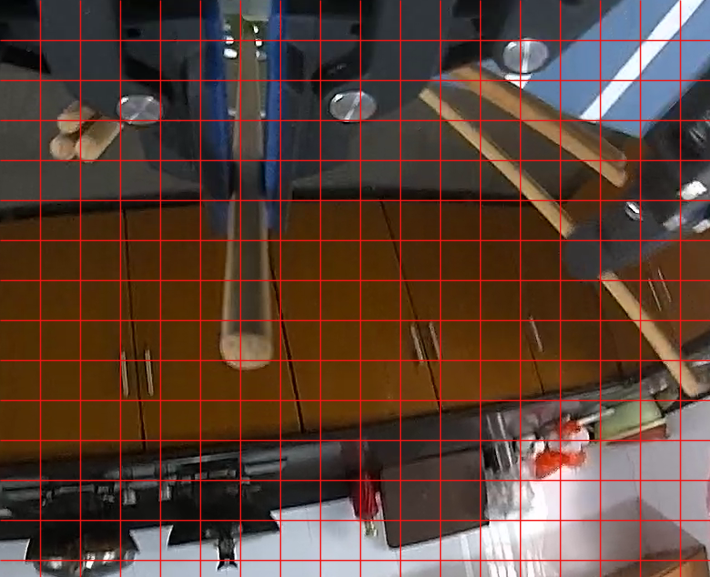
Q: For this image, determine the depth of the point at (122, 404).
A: 1.16 m.
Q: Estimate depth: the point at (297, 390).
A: 1.32 m.
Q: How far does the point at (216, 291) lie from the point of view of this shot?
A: 1.38 m.
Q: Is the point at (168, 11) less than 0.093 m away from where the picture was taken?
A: Yes.
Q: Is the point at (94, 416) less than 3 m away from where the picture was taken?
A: Yes.
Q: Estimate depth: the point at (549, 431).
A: 2.01 m.
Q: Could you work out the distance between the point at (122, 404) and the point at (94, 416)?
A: 0.07 m.
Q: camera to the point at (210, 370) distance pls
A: 1.27 m.
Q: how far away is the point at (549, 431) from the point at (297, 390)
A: 1.17 m.
